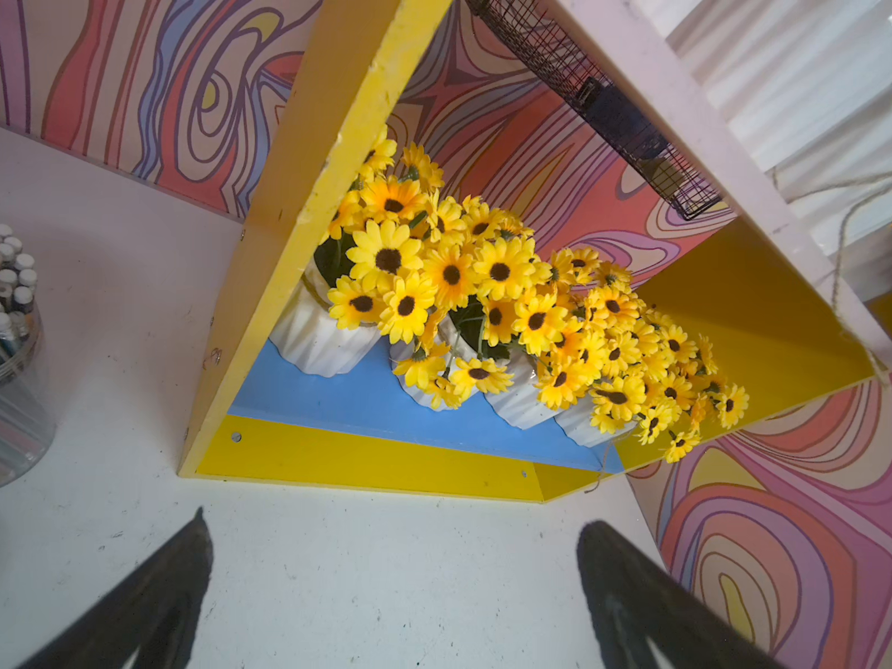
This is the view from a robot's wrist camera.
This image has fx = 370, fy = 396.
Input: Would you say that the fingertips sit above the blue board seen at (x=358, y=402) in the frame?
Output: no
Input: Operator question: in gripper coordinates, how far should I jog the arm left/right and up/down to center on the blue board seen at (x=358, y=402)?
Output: 1.1 in left / 4.2 in down
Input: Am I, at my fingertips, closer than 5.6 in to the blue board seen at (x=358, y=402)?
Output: no
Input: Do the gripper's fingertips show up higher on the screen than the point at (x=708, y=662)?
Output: yes
